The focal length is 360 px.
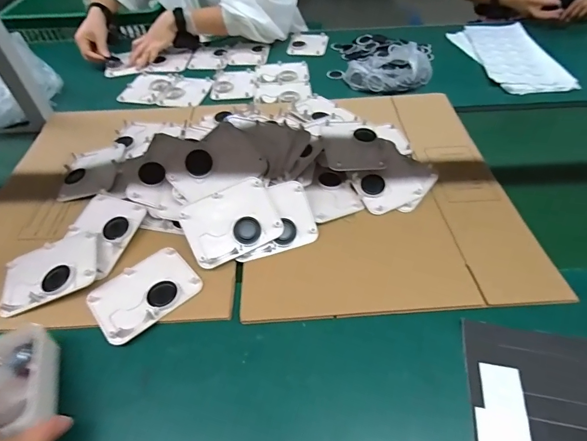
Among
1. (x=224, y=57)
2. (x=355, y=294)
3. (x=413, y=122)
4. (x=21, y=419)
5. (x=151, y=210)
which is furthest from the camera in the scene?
(x=224, y=57)

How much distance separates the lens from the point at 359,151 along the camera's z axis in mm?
587

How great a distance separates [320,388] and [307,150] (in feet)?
1.173

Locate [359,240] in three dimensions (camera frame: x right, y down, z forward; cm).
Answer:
(9.7, 2.9, 53.2)

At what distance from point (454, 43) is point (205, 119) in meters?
0.681

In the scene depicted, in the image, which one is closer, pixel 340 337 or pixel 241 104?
pixel 340 337

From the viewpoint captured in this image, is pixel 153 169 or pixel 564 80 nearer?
pixel 153 169

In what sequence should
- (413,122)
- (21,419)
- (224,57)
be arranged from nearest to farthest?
1. (21,419)
2. (413,122)
3. (224,57)

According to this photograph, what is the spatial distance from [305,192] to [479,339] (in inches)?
11.78

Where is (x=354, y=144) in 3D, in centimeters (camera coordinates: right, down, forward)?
(10.1, -12.6, 59.9)

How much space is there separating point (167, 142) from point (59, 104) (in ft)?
1.361

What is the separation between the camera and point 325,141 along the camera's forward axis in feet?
1.984

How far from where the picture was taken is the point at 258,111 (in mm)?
717

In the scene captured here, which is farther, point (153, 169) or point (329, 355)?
point (153, 169)

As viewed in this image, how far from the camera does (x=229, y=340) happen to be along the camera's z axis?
435 millimetres

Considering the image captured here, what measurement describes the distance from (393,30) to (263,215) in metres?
0.769

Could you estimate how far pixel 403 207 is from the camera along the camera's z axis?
560 mm

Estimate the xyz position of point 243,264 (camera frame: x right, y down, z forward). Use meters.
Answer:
(-0.070, 0.062, 0.508)

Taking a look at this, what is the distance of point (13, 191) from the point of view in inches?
23.19

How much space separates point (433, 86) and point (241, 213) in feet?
1.915

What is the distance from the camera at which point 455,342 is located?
0.423 metres

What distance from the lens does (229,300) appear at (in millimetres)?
468

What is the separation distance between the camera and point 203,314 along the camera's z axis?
45.2 centimetres
